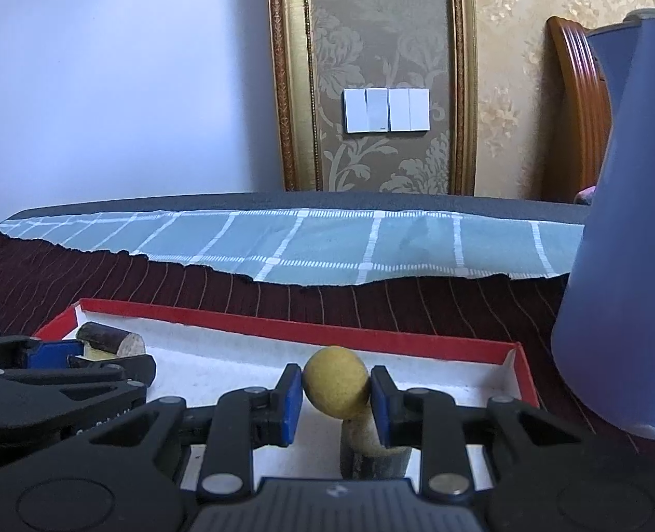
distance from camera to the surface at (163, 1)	65.6 cm
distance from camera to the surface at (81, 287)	34.7 cm
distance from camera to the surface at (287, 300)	31.2 cm
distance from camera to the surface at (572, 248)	35.4 cm
